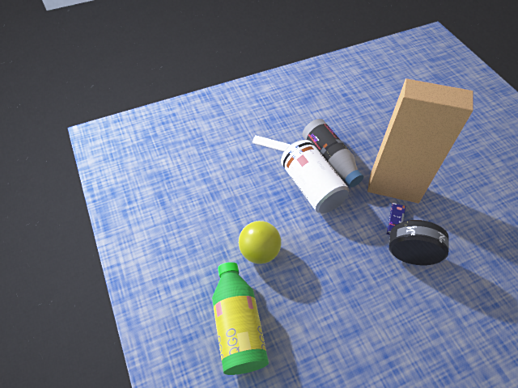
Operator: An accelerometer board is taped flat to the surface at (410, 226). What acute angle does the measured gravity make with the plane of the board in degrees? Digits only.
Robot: 58
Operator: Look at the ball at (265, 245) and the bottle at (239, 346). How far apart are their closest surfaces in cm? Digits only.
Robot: 1.7
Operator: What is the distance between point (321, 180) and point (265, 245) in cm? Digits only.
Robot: 14.7
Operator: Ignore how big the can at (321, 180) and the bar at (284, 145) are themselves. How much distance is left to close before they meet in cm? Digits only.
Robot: 1.9
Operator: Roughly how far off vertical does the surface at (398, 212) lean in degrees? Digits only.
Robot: 90
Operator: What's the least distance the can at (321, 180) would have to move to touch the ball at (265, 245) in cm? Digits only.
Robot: 7.9
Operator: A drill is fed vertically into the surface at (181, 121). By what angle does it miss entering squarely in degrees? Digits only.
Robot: 0
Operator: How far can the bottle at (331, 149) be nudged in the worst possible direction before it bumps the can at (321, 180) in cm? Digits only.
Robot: 0.6
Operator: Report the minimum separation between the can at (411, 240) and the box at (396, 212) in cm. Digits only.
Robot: 1.0
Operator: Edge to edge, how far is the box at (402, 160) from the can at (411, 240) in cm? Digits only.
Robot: 8.8
